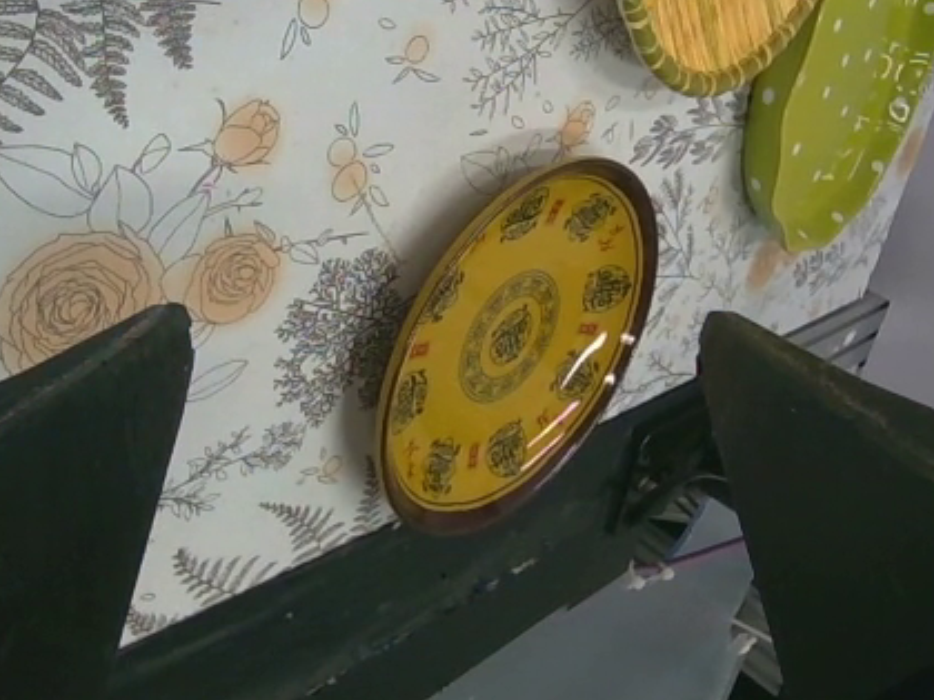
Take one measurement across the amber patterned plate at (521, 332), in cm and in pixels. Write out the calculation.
Actual span ≈ 14.6 cm
Edge pixels: (423, 527), (606, 161)
Span in pixels = sqrt((606 - 423)^2 + (527 - 161)^2) = 409 px
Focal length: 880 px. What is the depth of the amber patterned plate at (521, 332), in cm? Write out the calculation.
Depth = focal length * actual span / span in pixels = 880 * 14.6 / 409 = 31.4 cm
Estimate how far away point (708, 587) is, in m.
0.682
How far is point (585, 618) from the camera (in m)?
0.515
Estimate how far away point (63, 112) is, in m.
0.181
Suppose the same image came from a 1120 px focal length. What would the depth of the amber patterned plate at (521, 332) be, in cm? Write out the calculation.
Depth = focal length * actual span / span in pixels = 1120 * 14.6 / 409 = 40.0 cm
